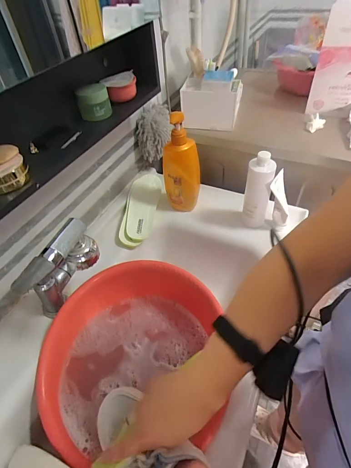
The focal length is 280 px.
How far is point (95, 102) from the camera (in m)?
0.542
